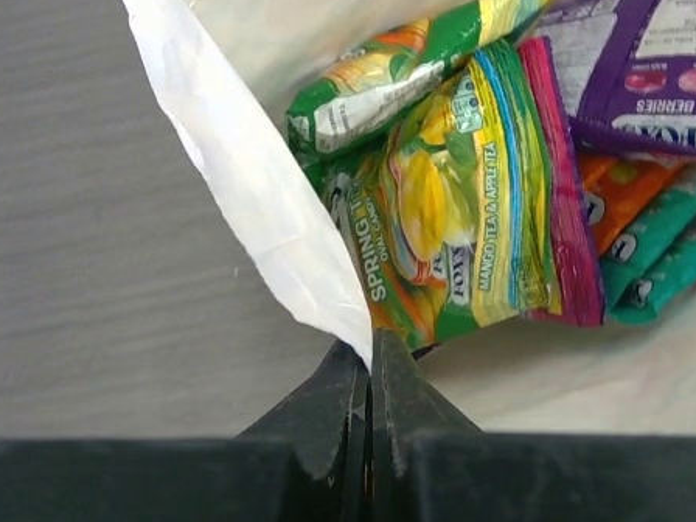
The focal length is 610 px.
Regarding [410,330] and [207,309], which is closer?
[410,330]

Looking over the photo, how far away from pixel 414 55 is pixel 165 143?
25.1cm

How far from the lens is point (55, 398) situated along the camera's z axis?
40.4 centimetres

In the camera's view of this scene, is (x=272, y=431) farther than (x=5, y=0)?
No

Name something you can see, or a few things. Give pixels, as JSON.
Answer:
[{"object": "paper bag", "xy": [227, 126]}]

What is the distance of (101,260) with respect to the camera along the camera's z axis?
0.412m

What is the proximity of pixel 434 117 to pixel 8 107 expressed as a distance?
13.79 inches

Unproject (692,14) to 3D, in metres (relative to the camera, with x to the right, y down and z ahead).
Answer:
(0.124, -0.089, 0.212)

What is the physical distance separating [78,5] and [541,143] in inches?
14.61

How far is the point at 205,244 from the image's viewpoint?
0.405 metres

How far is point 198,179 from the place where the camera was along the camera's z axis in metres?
0.411

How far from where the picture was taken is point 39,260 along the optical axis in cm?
41.7

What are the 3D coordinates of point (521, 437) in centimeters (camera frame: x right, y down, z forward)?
(1.0, 1.0, 3.4)

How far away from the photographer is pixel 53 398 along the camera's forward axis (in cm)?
40.4

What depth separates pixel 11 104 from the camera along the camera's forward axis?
1.419 ft

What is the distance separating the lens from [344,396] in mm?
97

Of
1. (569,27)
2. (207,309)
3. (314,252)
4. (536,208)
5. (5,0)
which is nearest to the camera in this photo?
(314,252)

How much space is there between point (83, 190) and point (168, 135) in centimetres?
6.9
